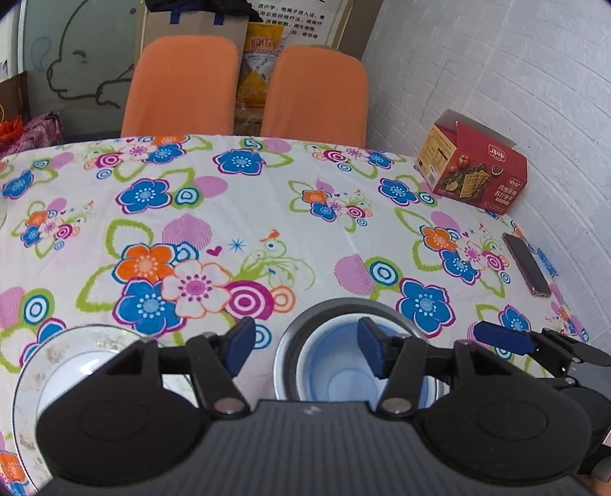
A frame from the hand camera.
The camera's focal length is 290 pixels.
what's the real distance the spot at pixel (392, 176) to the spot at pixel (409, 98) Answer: 600 millimeters
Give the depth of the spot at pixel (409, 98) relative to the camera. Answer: 903 millimeters
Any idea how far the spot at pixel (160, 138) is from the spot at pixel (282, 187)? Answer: 258 millimeters
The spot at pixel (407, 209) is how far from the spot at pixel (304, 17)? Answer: 1145 millimeters
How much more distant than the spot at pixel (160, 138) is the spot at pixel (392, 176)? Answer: 98 millimeters
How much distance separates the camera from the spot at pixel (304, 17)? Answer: 966 millimeters
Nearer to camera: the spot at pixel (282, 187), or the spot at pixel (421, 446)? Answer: the spot at pixel (421, 446)
